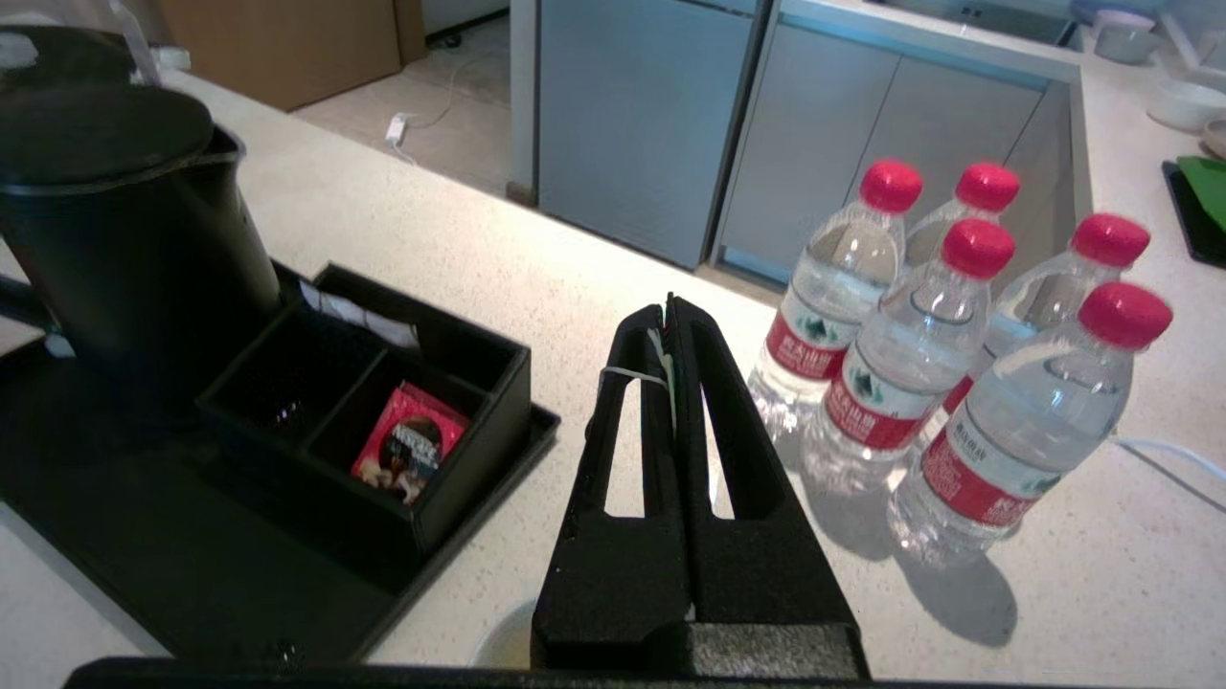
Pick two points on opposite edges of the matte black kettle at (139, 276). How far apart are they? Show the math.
Physical size ≈ 21.5 cm
Opposite edges: (139, 86), (139, 418)
Size in pixels = 418 - 86 = 332 px
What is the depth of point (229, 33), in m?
2.213
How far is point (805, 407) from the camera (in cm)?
43.9
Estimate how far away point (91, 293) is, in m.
0.356
